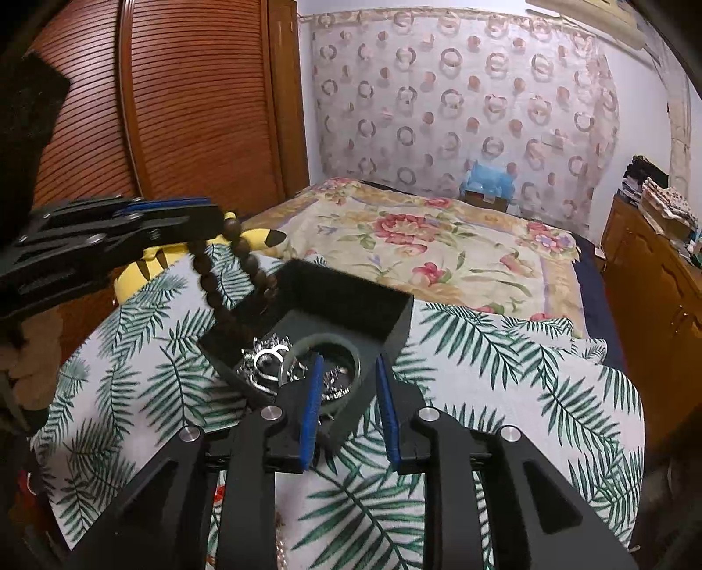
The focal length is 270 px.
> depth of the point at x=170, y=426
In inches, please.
7.2
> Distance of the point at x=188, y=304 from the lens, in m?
0.309
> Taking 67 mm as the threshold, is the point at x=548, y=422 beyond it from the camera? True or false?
true
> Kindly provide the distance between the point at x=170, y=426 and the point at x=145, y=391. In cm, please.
5.9
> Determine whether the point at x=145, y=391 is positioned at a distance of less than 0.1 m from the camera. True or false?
false
